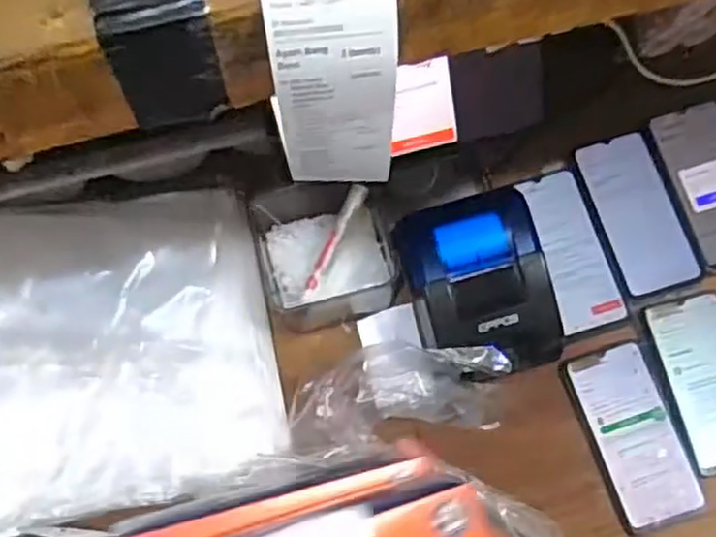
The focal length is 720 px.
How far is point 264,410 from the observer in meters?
0.632

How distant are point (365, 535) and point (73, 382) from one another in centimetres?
40.2

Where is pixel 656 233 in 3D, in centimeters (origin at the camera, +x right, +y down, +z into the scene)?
(28.4, -2.9, 69.5)

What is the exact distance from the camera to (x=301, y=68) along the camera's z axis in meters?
0.336

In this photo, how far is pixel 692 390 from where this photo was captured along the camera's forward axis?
632mm

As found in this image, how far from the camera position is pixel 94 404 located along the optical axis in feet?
2.052

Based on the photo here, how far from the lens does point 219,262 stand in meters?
0.667

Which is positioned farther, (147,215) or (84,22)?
(147,215)

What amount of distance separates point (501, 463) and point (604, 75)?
0.381 meters

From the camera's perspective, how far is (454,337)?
0.615 metres

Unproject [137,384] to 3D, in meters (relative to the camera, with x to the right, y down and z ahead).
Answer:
(-0.195, 0.104, 0.625)

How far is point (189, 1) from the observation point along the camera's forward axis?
31.5cm

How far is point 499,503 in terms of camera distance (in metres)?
0.570

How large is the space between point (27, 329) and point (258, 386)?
210mm

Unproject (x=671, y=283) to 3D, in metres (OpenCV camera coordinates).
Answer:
(0.292, 0.017, 0.670)

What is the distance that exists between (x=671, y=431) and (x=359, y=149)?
0.412 meters

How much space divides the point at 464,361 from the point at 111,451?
322 millimetres

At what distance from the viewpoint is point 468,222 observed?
0.638 meters

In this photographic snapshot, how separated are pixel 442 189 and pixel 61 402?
40.6 centimetres
